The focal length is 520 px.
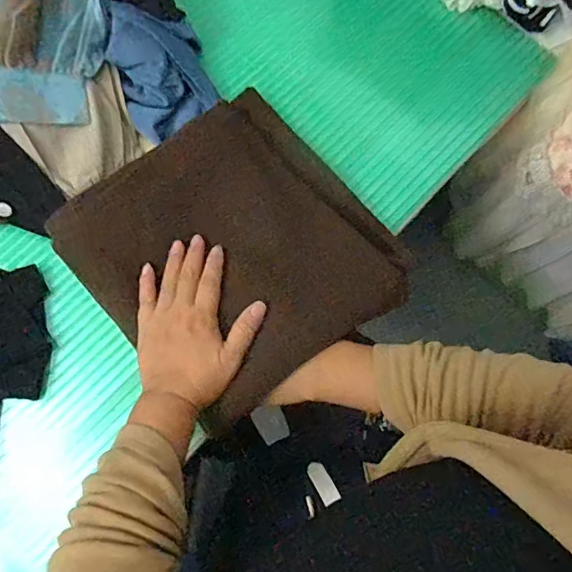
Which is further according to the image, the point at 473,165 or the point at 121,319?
the point at 473,165

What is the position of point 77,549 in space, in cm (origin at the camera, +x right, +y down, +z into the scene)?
(-13.5, 17.1, 34.0)

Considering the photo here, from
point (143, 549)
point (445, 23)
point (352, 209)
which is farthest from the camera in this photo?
point (445, 23)

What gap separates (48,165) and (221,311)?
224 mm

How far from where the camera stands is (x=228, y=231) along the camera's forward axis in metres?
0.513

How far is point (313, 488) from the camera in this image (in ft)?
1.521

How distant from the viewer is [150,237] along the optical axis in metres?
0.514

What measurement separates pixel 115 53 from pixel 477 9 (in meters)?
0.414

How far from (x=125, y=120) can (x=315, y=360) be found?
0.325 meters

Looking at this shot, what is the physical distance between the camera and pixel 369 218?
1.771ft

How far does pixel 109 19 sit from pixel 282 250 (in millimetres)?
296

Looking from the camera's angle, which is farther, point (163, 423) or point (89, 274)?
point (89, 274)

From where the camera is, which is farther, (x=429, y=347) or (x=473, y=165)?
(x=473, y=165)

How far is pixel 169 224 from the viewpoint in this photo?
51.7 cm

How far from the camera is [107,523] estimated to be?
1.161 feet

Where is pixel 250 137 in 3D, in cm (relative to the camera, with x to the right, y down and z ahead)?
(-3.7, -15.5, 54.6)

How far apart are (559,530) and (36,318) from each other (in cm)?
48.9

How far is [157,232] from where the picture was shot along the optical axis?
51.5 cm

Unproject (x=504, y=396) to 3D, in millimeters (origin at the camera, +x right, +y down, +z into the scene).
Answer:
(162, 82, 389)

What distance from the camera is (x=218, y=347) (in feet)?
1.489

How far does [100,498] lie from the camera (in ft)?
1.203

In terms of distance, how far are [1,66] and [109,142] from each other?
11.2cm

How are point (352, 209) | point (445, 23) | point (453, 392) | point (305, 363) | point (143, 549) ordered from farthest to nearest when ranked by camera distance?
1. point (445, 23)
2. point (352, 209)
3. point (305, 363)
4. point (453, 392)
5. point (143, 549)
